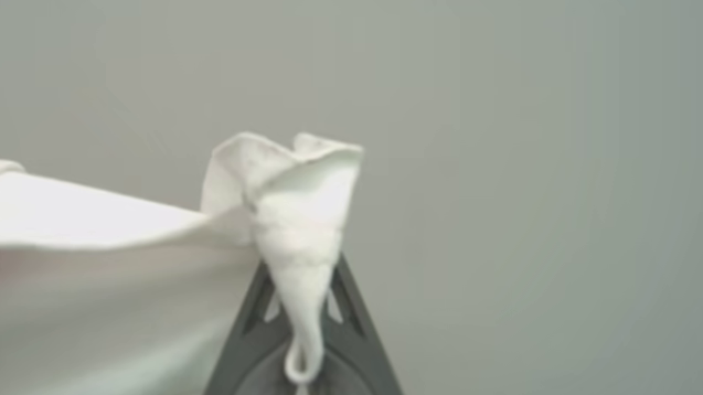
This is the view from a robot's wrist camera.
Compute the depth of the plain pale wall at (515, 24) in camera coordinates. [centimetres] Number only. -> 37.4
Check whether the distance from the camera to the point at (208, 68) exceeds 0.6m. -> No
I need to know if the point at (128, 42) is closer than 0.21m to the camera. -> No
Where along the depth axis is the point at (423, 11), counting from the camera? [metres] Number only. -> 0.367
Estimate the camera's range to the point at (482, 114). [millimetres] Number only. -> 392
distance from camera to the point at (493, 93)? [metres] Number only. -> 0.388
